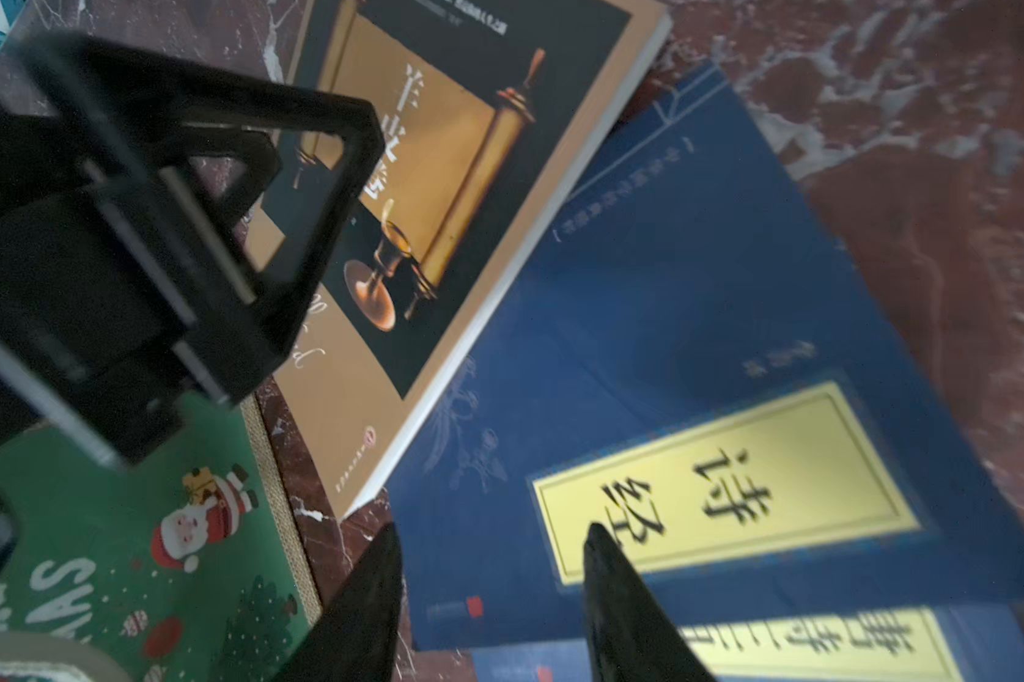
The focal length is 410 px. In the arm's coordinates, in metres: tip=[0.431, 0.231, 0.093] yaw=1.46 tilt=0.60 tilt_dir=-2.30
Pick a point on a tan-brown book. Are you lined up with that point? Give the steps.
Tan-brown book: at (496, 49)
Going straight down, the gripper lands at: (571, 443)
Offset right in the image: about -0.027 m
Offset up in the image: about 0.124 m
Image right, in the arm's axes = (cos(yaw), sin(yaw)) = (cos(1.46), sin(1.46)) = (0.111, 0.994)
Image up, in the arm's axes = (-sin(yaw), cos(yaw)) = (-0.994, 0.111)
Move = offset right * image right + offset up * image up = -0.027 * (0.111, 0.994) + 0.124 * (-0.994, 0.111) = (-0.126, -0.013) m
New position = tip + move = (0.431, 0.231) + (-0.126, -0.013) = (0.305, 0.218) m
Length of the move = sqrt((-0.126)^2 + (-0.013)^2) = 0.127 m
Lined up (within 0.02 m)? 0.127 >= 0.02, so no
